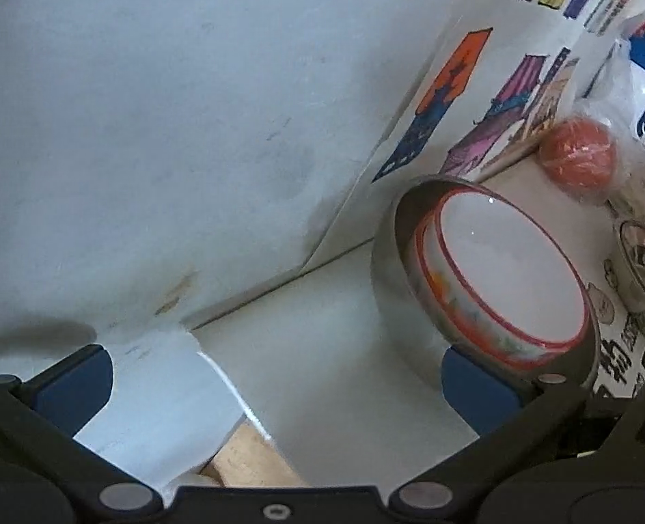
lens-to-pixel (596, 331) distance ... 9 in
lens-to-pixel (581, 433) distance ... 4 in
lens-to-pixel (244, 341) distance ... 8 in
lens-to-pixel (464, 281) distance ... 7 in
lens-to-pixel (329, 28) distance ... 5 in
lens-to-pixel (361, 188) distance ... 9 in
range to pixel (132, 404) ... 8 in
point-to-point distance pixel (329, 28)–pixel (132, 404) ... 7 in
